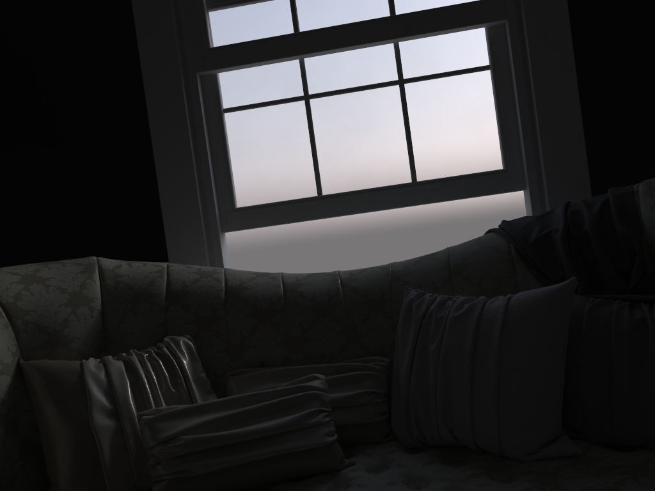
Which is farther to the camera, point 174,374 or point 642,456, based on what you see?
point 174,374

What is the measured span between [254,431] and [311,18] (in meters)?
1.83

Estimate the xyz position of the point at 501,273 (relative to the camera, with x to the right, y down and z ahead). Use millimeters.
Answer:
(571, 56, 1864)

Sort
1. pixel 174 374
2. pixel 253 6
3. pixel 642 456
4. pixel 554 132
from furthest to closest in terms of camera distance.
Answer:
pixel 253 6 → pixel 554 132 → pixel 174 374 → pixel 642 456

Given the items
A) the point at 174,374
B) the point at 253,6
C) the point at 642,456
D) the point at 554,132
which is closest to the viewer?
the point at 642,456

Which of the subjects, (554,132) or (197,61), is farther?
(197,61)

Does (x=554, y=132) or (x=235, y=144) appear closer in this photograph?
(x=554, y=132)

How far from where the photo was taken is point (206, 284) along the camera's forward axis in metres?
2.03

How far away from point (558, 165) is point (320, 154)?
102 centimetres

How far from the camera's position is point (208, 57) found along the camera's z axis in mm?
2524

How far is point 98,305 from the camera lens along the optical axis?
74.8 inches

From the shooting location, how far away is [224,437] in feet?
4.75

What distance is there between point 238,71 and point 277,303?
1207 millimetres

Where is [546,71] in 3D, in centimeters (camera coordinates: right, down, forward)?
(91, -77, 235)

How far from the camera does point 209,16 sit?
2542 mm

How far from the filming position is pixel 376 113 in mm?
2538

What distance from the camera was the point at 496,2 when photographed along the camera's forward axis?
2.39 m

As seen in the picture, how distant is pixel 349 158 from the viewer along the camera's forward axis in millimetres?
2558

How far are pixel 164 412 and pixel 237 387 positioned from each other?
0.95 ft

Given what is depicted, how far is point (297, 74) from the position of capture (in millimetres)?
2568

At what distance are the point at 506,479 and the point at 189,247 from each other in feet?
5.45

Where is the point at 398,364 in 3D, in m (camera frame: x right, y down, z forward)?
(0.22, 0.33, 1.77)

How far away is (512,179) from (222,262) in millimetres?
1329
